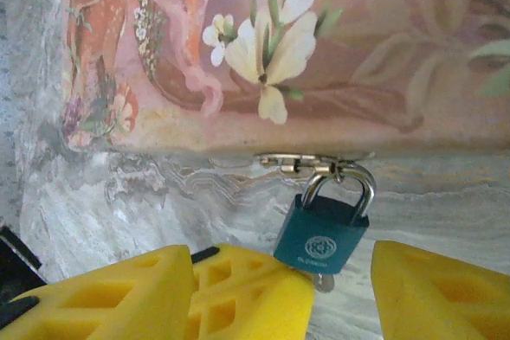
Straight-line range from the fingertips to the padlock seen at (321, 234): 2 centimetres.
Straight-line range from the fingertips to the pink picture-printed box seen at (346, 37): 6 centimetres.
